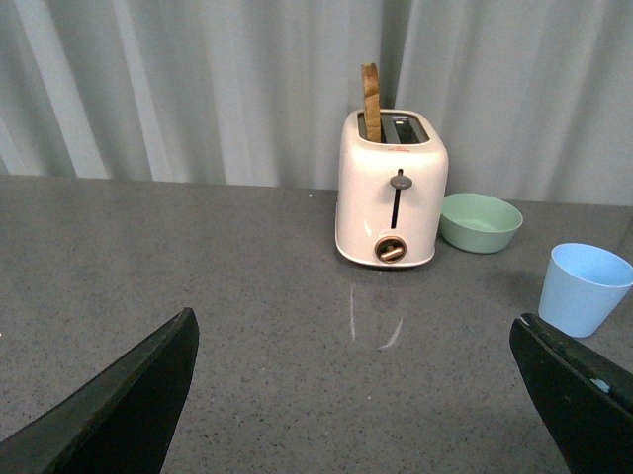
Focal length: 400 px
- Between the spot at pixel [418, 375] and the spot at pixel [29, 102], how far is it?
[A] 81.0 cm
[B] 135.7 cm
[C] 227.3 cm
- A
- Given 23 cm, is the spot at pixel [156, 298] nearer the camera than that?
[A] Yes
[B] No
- B
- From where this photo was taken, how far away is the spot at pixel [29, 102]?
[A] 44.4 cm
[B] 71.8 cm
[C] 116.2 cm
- B
